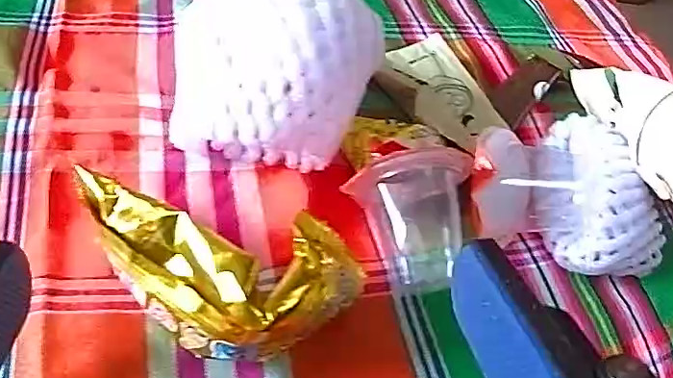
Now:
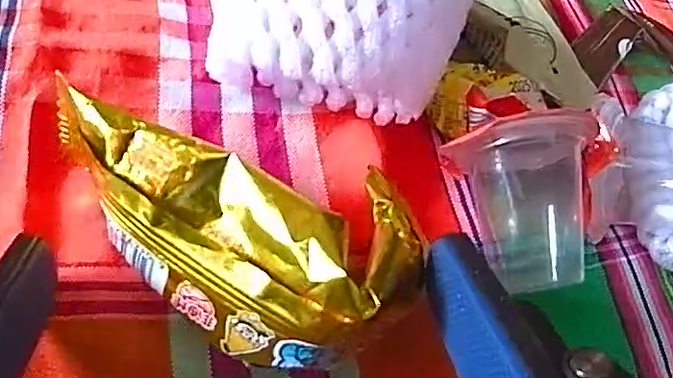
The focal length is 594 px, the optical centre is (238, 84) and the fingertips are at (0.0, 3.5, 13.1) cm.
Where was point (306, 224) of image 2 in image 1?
[226, 262]
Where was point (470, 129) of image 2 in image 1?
[359, 172]
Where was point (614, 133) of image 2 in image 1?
[500, 162]
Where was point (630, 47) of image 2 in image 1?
[547, 88]
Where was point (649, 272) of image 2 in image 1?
[559, 275]
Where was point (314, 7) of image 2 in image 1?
[238, 92]
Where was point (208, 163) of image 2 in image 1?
[166, 218]
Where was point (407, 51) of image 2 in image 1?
[311, 118]
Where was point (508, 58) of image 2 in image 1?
[417, 112]
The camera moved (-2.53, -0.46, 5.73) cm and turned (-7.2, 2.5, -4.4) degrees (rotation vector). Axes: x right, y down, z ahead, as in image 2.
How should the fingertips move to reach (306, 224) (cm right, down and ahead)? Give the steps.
Match in image 1: (226, 262)
Lens distortion: small
Without the rotation = (226, 262) rotated by (7.2, -2.5, 4.4) degrees = (190, 181)
Parallax in x = 190 − 306 = -116 px
Pixels from centre = 190 − 238 = -48 px
Depth = (focal length × move right − pixels from centre × move ahead) / parallax = (594 × (-2.53) − (-48) × 5.73) / (-116) = (-1502.82 − (-275.04)) / (-116) = -1227.78 / (-116) = 10.6 cm
Right of the camera = (x − centre x) × depth / focal length = (306 − 238) × 10.6 / 594 = 1.2 cm
Down from the camera = (y − centre y) × depth / focal length = (224 − 84) × 10.6 / 594 = 2.5 cm
Offset = (right, down, depth) − fingertips = (1.2, 2.5, 10.6) − (0.0, 3.5, 13.1) = (1.2, -1.0, -2.5) cm
Would closing now pinch that exact spot? maybe
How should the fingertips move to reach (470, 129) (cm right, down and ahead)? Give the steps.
Match in image 1: (359, 172)
Lens distortion: too large to triangulate
Depth by eye ≈ 15.0 cm
Right of the camera ≈ 6.2 cm
Down from the camera ≈ 1.2 cm
Offset = (right, down, depth) − fingertips = (6.2, 1.2, 15.0) − (0.0, 3.5, 13.1) = (6.2, -2.3, 1.9) cm
Would closing now pinch that exact spot? no
